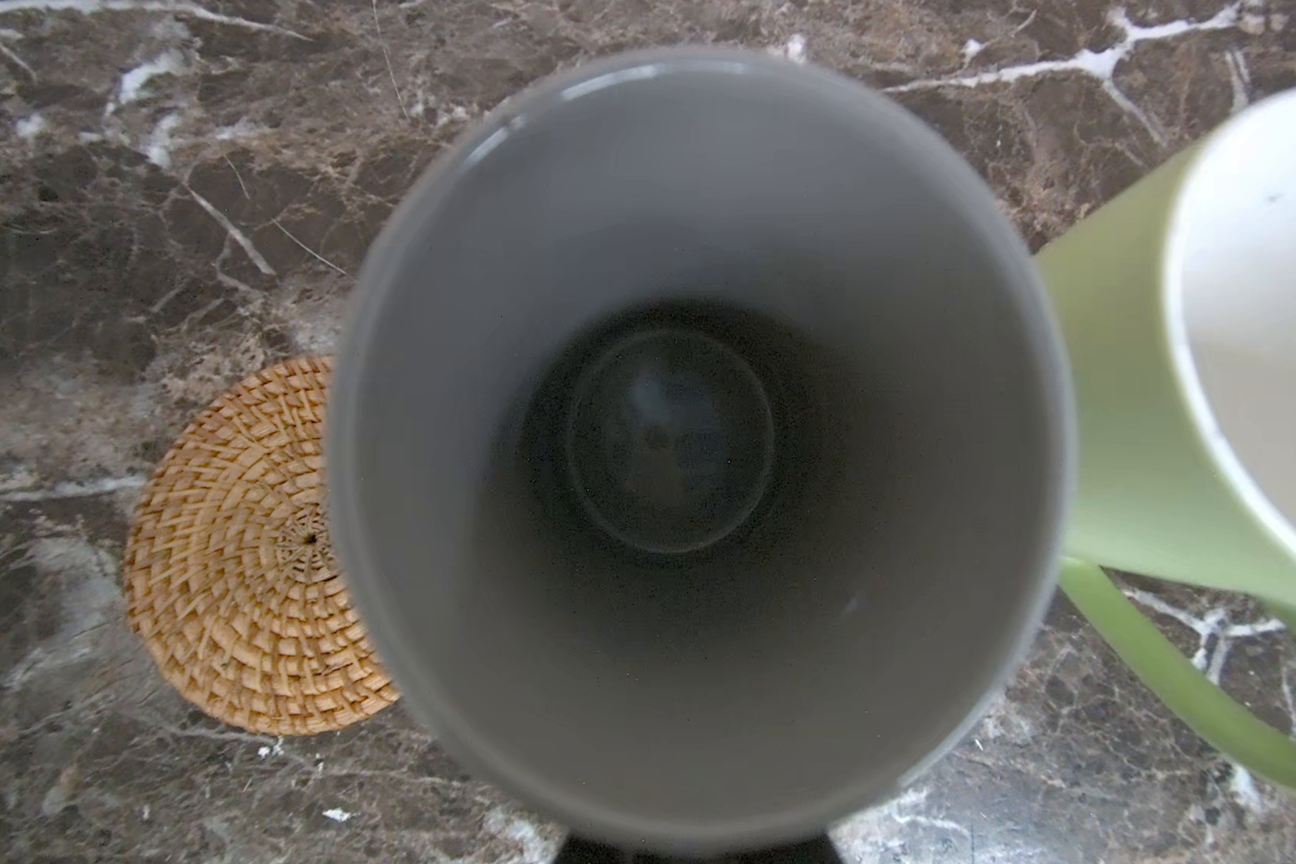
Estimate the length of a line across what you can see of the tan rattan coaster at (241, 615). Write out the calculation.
Real size ≈ 9.7 cm
Edge pixels: (212, 405), (278, 734)
Apparent size = √((278 − 212)² + (734 − 405)²) = 336 px
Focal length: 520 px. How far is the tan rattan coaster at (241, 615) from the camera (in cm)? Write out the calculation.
Distance from the camera = focal length × real size ÷ apparent size = 520 × 9.7 ÷ 336 = 15.0 cm
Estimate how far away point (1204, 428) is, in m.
0.08
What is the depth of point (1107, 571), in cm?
18.5
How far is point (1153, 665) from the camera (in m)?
0.13
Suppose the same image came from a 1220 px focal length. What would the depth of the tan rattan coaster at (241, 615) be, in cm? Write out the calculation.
Distance from the camera = focal length × real size ÷ apparent size = 1220 × 9.7 ÷ 336 = 35.2 cm
